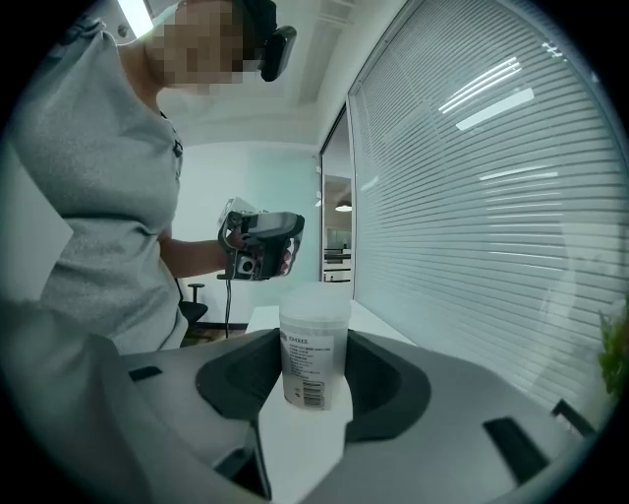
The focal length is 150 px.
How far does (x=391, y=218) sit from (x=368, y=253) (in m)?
0.25

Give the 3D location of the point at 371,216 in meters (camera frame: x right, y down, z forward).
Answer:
(0.309, -0.195, 0.770)

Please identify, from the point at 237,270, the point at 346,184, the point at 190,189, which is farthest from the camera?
the point at 346,184

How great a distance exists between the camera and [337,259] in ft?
7.41

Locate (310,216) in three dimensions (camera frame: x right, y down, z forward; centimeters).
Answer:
(-6.8, -43.7, 178.3)

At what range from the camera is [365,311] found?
2.461 ft

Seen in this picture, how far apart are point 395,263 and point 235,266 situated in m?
0.62

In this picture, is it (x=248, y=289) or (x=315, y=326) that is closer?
(x=315, y=326)

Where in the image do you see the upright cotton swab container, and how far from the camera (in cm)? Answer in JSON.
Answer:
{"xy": [315, 339], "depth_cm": 8.2}

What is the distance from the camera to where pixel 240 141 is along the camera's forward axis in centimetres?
155.1

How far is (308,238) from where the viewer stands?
1791mm

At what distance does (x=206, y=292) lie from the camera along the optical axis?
5.136 ft

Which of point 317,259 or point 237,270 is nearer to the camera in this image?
point 237,270

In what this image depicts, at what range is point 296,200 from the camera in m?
1.74

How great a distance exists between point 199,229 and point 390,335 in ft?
6.86

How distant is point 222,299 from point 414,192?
6.794ft

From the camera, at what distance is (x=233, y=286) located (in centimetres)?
163.7

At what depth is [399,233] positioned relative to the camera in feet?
1.91
